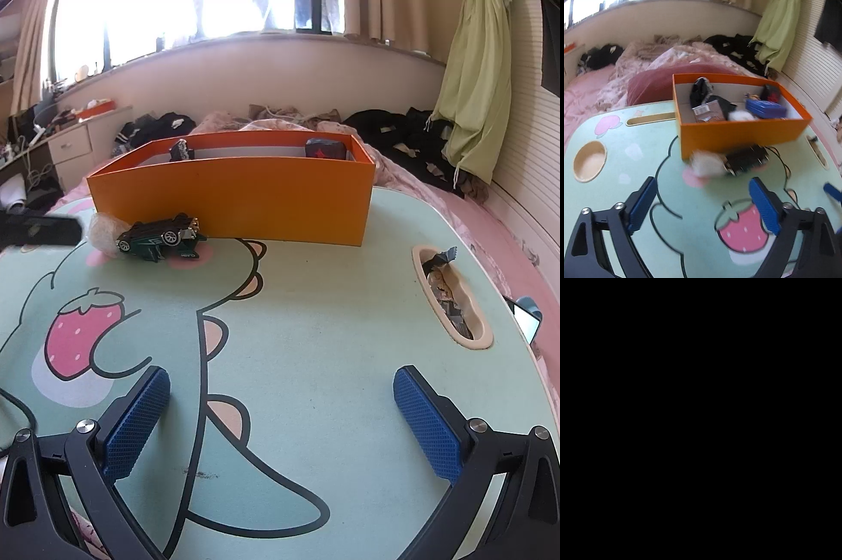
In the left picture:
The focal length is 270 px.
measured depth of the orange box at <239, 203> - 201 mm.
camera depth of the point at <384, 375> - 129 mm.
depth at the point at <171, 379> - 123 mm.
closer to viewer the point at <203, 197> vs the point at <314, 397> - The point at <314, 397>.
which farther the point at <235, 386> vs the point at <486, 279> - The point at <486, 279>.
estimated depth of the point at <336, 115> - 1028 mm.
